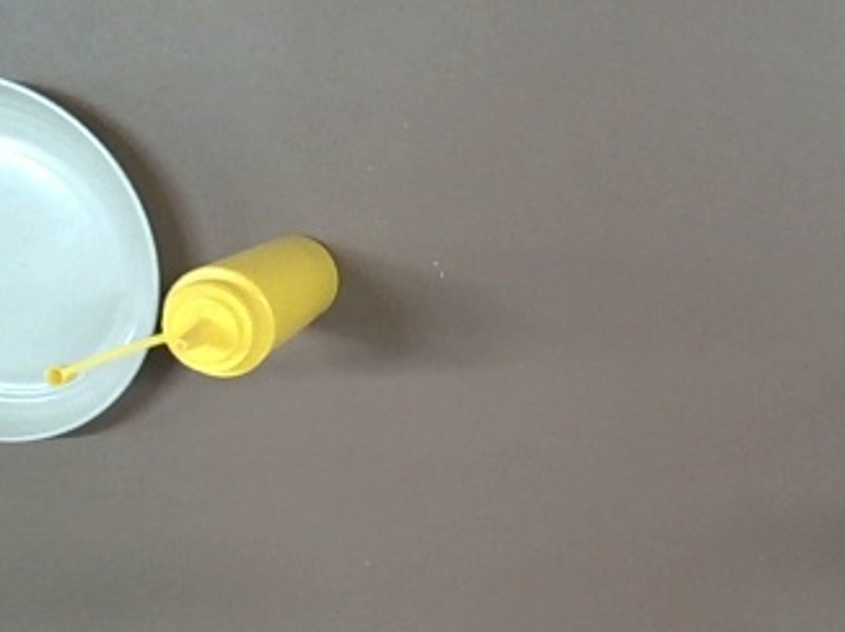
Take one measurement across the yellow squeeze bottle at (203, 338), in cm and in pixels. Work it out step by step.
Real size ≈ 4.3 cm
Opposite edges: (170, 290), (231, 377)
Size in the image = √((231 − 170)² + (377 − 290)²) = 106 px
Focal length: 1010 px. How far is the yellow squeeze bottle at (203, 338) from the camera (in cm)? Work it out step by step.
Depth = focal length × real size ÷ size in the image = 1010 × 4.3 ÷ 106 = 41.0 cm
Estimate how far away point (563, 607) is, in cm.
61.3
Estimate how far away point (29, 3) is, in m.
0.517
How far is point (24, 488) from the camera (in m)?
0.600
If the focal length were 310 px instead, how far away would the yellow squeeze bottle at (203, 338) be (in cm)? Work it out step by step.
Depth = focal length × real size ÷ size in the image = 310 × 4.3 ÷ 106 = 12.6 cm
